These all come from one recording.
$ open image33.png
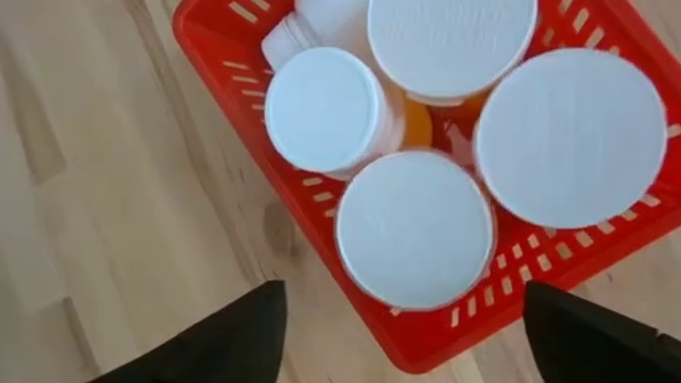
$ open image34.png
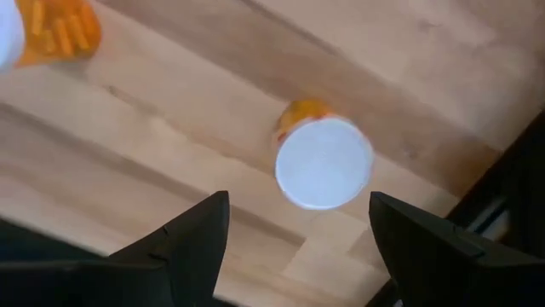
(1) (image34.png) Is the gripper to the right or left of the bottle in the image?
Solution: right
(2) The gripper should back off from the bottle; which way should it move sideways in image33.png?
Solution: left
